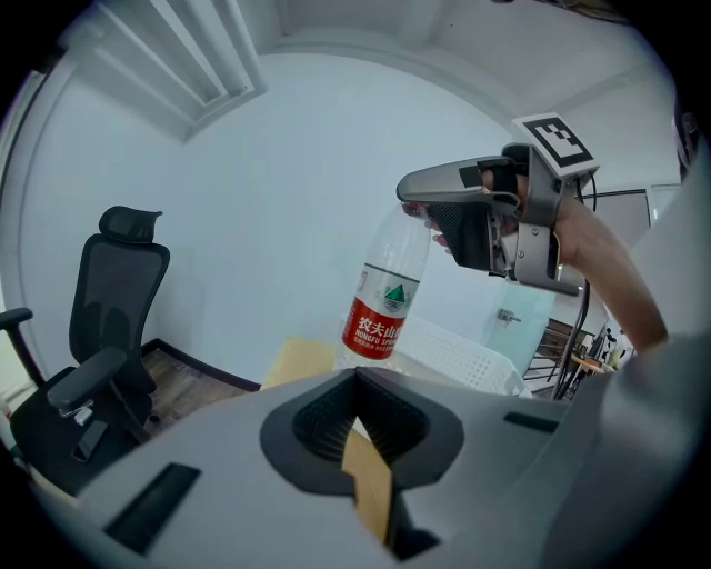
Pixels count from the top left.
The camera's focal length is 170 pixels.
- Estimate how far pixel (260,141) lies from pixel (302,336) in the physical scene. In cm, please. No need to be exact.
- 121cm
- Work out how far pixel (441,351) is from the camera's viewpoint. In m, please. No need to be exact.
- 0.41m
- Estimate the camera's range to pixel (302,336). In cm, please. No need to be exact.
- 95cm
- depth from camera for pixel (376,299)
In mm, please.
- 149mm
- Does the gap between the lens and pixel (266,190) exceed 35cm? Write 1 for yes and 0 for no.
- 1
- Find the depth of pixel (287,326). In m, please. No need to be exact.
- 0.94m
